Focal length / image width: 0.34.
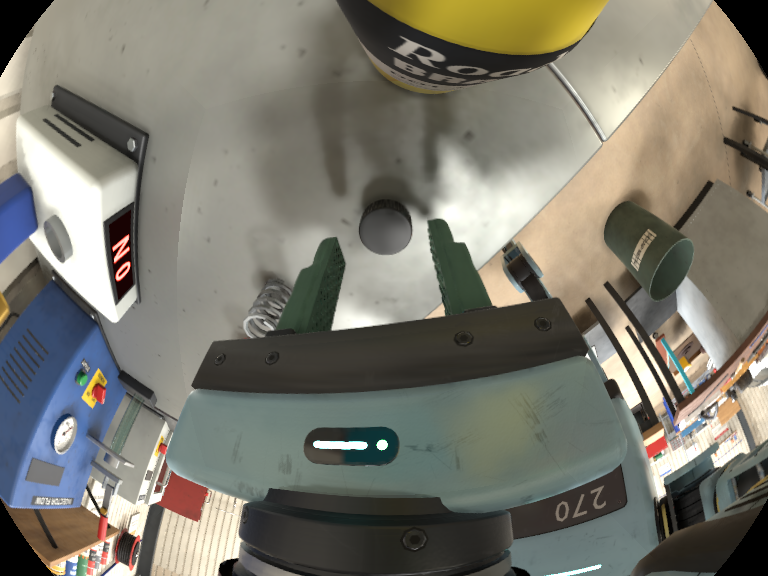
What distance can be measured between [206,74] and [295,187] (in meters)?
0.109

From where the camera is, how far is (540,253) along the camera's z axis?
1132 mm

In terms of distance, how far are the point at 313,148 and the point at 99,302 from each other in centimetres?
27.5

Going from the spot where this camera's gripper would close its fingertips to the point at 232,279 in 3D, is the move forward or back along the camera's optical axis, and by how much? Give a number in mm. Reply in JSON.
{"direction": "forward", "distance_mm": 60}

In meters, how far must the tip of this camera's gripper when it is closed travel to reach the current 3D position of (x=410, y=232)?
0.021

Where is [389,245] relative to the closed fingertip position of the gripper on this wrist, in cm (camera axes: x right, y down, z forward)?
(0.3, -0.1, 1.7)

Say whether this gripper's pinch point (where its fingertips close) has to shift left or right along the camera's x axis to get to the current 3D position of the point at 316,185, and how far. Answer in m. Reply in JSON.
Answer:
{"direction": "left", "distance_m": 0.044}

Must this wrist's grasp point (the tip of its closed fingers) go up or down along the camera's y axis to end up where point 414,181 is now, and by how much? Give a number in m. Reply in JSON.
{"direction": "up", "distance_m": 0.041}

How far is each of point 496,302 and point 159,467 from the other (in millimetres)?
1711

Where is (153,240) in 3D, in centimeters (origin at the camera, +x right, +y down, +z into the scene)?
(-22.4, -4.6, 18.4)

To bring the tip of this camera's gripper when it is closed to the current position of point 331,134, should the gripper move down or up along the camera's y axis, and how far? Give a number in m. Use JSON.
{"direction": "up", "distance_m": 0.066}

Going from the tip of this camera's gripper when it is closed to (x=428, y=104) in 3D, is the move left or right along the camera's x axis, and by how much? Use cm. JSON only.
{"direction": "right", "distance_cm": 2.5}

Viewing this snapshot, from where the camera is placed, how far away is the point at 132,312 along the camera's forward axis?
0.256 meters

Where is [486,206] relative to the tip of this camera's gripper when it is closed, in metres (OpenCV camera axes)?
(0.068, -0.029, 0.012)

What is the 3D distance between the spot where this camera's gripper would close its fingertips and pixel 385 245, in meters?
0.017

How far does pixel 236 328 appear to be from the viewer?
0.827 feet

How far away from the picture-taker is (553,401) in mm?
41

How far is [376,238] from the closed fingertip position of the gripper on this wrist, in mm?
16

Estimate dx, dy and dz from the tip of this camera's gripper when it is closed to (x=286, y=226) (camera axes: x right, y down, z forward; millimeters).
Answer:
(-71, -18, 27)

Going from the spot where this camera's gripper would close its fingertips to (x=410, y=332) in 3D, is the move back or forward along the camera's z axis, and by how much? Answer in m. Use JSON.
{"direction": "back", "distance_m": 0.086}
